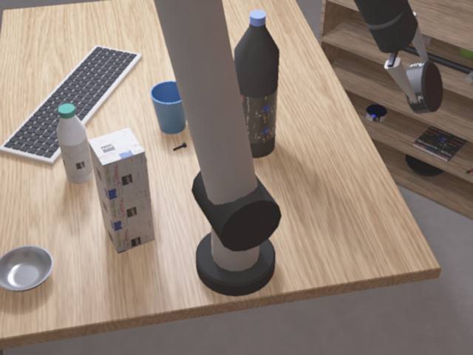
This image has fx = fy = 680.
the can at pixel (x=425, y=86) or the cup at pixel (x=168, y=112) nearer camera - The can
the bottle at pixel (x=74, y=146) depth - 1.30 m
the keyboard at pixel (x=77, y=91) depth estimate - 1.58 m
